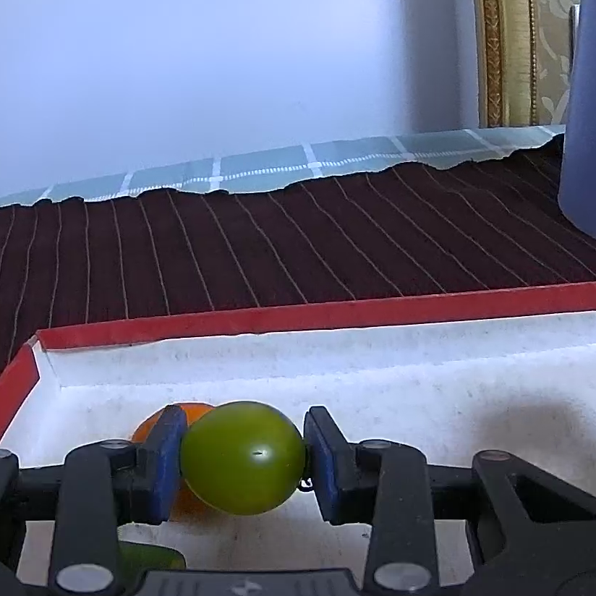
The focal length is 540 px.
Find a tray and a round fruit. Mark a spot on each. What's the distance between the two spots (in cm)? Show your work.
Tray: pixel (323, 318), depth: about 23.3 cm
Round fruit: pixel (244, 457), depth: about 12.7 cm
Offset across the image: about 4.4 cm
Depth offset = 23.3 - 12.7 = 10.6 cm
Straight-line distance = sqrt(offset across the image^2 + depth offset^2) = sqrt(4.4^2 + 10.6^2) = 11.5 cm
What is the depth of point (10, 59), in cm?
73.1
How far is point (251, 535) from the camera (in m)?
0.18
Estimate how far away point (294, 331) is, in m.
0.23
